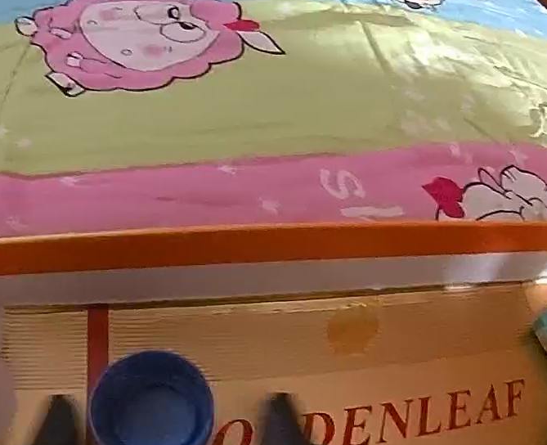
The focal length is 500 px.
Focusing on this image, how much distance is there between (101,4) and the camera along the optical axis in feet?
0.836

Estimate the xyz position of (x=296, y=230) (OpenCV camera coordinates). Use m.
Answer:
(0.006, 0.002, 0.128)

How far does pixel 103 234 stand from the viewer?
117 millimetres

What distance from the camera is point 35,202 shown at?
16.0 centimetres

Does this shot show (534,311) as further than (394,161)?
No

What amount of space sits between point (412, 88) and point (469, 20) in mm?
133

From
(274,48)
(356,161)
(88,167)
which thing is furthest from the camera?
(274,48)

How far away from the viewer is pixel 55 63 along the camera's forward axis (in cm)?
21.3

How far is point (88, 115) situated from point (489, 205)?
0.553ft

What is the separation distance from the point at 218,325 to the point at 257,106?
0.106m

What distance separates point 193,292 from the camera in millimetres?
139

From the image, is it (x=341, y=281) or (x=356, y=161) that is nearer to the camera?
(x=341, y=281)

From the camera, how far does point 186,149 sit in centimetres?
18.7

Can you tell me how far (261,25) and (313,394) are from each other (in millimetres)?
196

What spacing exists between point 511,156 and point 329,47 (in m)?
0.106

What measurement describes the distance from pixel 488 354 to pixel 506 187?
0.089 metres

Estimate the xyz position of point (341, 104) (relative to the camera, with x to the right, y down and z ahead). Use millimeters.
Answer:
(31, -53, 220)

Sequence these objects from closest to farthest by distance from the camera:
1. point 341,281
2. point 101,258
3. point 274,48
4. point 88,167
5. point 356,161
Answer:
1. point 101,258
2. point 341,281
3. point 88,167
4. point 356,161
5. point 274,48

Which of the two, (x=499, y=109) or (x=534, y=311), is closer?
(x=534, y=311)

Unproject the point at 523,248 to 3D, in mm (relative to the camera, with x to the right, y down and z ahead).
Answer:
(85, 6, 154)

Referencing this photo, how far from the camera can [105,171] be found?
0.174 meters

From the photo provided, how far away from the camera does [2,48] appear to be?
219 mm

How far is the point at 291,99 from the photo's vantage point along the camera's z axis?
0.217 meters
